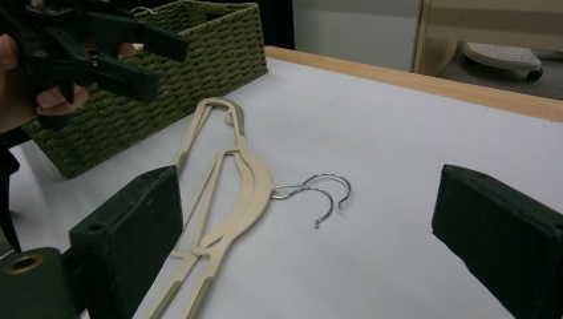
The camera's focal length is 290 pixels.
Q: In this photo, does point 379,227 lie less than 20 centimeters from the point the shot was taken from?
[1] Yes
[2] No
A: [2] No
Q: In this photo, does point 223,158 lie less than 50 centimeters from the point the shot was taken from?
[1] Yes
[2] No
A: [1] Yes
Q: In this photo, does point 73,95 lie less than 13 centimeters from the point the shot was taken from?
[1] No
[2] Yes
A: [1] No
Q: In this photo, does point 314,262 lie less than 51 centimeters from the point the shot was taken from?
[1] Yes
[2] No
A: [1] Yes
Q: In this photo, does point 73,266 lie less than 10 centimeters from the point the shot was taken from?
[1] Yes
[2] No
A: [1] Yes
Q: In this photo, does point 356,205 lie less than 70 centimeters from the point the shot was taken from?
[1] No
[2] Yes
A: [2] Yes
